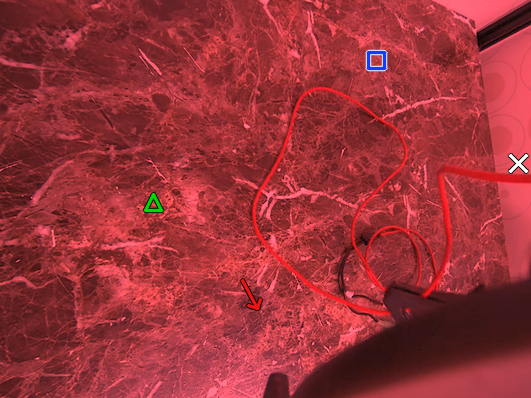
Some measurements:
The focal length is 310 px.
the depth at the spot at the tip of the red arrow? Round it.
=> 32 cm
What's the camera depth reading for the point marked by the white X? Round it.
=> 60 cm
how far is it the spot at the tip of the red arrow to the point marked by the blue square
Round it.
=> 37 cm
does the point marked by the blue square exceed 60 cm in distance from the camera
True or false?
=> False
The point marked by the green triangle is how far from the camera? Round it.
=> 29 cm
